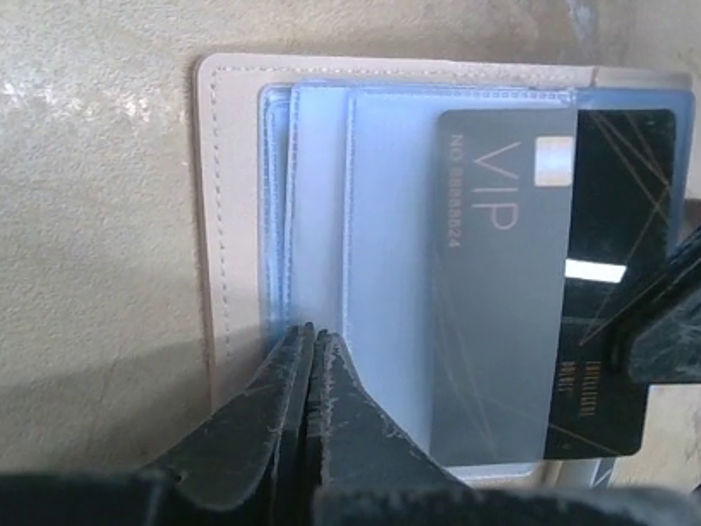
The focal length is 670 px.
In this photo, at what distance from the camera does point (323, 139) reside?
14.1 cm

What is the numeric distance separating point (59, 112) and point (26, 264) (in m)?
0.027

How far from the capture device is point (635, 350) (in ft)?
0.495

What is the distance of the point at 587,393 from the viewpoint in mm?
161

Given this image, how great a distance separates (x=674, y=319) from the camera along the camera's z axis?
0.487ft

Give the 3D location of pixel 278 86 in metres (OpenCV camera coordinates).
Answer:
(-0.015, -0.037, 0.137)

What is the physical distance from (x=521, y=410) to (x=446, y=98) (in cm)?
7.6

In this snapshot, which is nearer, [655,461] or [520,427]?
[520,427]

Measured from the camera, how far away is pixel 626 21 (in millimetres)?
257

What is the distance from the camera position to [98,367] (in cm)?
12.5

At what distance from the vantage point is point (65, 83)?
0.114m

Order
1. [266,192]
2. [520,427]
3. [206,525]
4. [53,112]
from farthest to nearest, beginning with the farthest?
[520,427] → [266,192] → [53,112] → [206,525]

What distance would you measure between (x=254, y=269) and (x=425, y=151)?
0.147 feet

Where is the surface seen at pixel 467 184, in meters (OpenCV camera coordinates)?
(0.025, -0.017, 0.146)

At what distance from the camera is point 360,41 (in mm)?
161

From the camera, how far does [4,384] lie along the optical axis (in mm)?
113

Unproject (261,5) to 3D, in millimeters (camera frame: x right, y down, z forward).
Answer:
(-19, -55, 139)

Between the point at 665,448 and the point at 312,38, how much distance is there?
297 millimetres

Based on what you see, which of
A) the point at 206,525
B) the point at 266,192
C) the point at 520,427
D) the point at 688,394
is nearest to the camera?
the point at 206,525

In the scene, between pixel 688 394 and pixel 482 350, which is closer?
pixel 482 350

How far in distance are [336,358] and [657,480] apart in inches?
11.27

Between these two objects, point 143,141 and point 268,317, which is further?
point 268,317

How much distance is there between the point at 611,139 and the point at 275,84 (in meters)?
0.074
